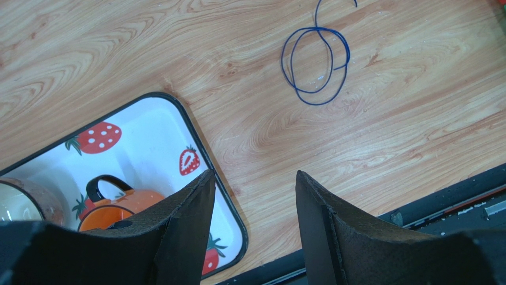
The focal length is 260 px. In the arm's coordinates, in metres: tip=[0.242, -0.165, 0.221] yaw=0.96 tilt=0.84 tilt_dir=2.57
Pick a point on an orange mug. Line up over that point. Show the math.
Orange mug: pixel (109, 212)
Where the gripper would land: (263, 152)
Error right in the picture ~ -0.173 m
Error up in the picture ~ -0.065 m
Picture right, in the arm's axes = (cos(yaw), sin(yaw)) = (cos(0.96), sin(0.96)) = (0.574, 0.819)
Picture up, in the arm's axes = (-sin(yaw), cos(yaw)) = (-0.819, 0.574)
Move = error right * picture right + error up * picture up = -0.173 * (0.574, 0.819) + (-0.065) * (-0.819, 0.574) = (-0.046, -0.179) m
New position = tip + move = (0.242, -0.165) + (-0.046, -0.179) = (0.196, -0.344) m
Distance to move = sqrt((-0.046)**2 + (-0.179)**2) = 0.185 m
Lined up to begin with (within 0.02 m)? 0.185 >= 0.02, so no
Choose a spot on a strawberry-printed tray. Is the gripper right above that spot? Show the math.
Strawberry-printed tray: pixel (139, 145)
Where the gripper would land: (263, 152)
Error right in the picture ~ -0.176 m
Error up in the picture ~ 0.007 m
Picture right, in the arm's axes = (cos(yaw), sin(yaw)) = (cos(0.96), sin(0.96)) = (0.574, 0.819)
Picture up, in the arm's axes = (-sin(yaw), cos(yaw)) = (-0.819, 0.574)
Move = error right * picture right + error up * picture up = -0.176 * (0.574, 0.819) + 0.007 * (-0.819, 0.574) = (-0.107, -0.140) m
New position = tip + move = (0.242, -0.165) + (-0.107, -0.140) = (0.135, -0.305) m
Distance to move = sqrt((-0.107)**2 + (-0.140)**2) = 0.176 m
Lined up (within 0.02 m)? 0.176 >= 0.02, so no
